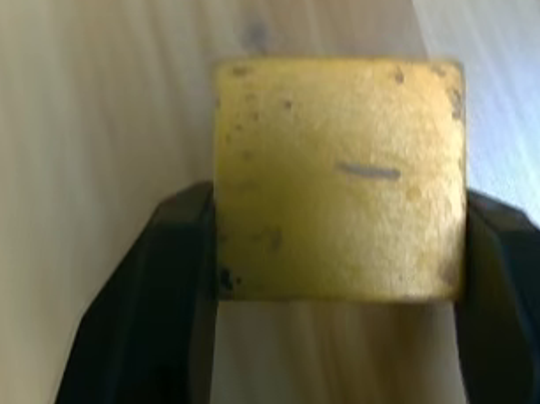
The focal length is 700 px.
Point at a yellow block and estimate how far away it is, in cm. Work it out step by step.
Pixel: (337, 152)
Endpoints: (214, 178), (464, 182)
Span in the image = sqrt((464 - 214)^2 + (182 - 178)^2) = 250 px
True span: about 3.9 cm
Depth = focal length * true span / span in the image = 700 * 3.9 / 250 = 10.9 cm
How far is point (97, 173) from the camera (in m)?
0.16
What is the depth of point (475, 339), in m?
0.10
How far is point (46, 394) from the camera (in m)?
0.16
